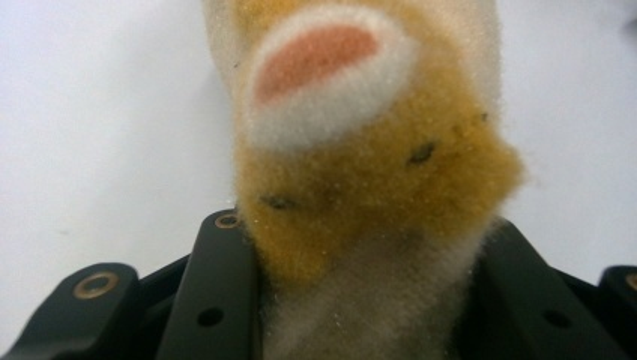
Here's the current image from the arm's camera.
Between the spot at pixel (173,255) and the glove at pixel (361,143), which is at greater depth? the spot at pixel (173,255)
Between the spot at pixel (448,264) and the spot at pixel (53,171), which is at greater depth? the spot at pixel (53,171)
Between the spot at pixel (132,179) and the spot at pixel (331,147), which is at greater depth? the spot at pixel (132,179)
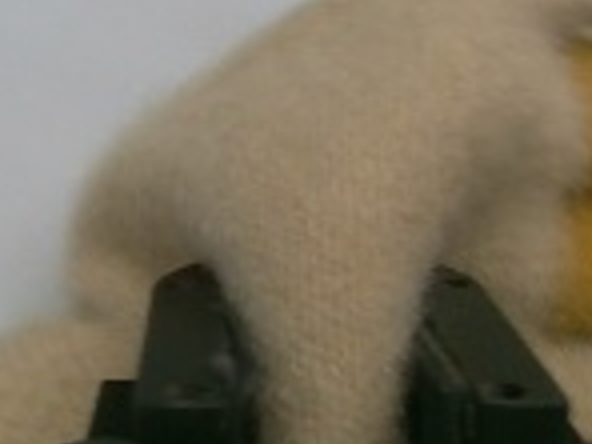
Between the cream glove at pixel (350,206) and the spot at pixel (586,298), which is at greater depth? the spot at pixel (586,298)
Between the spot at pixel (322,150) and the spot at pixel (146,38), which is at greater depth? the spot at pixel (146,38)
